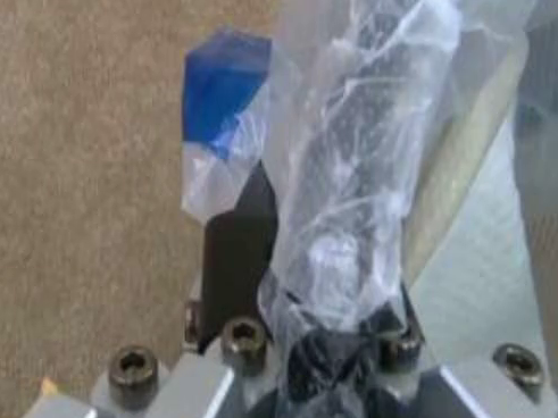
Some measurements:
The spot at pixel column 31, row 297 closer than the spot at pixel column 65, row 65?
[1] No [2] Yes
[2]

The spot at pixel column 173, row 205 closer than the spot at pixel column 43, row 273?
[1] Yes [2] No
[2]

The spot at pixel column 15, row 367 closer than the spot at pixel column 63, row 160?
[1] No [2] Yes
[2]

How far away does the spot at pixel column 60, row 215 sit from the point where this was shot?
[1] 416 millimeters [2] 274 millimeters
[1]

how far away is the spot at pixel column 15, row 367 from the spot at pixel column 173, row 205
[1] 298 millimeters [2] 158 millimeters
[2]

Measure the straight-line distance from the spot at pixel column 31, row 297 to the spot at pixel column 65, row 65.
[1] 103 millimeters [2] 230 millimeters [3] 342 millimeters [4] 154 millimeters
[4]

